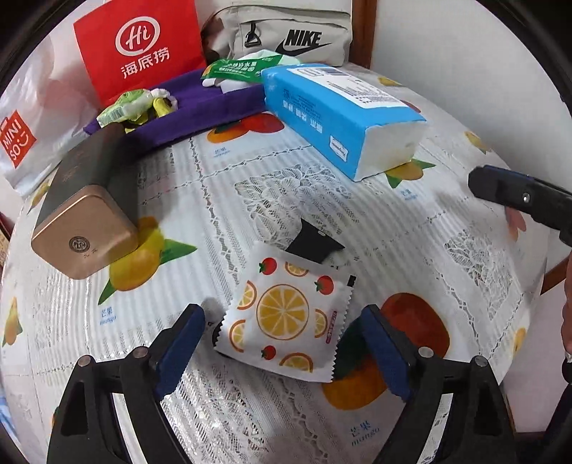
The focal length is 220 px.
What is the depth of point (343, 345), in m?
0.106
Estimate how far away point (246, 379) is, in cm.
9.9
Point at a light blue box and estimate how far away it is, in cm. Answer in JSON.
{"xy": [368, 132], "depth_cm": 12.1}
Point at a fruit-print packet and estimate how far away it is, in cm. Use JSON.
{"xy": [282, 324], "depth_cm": 10.5}
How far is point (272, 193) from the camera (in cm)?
16.0
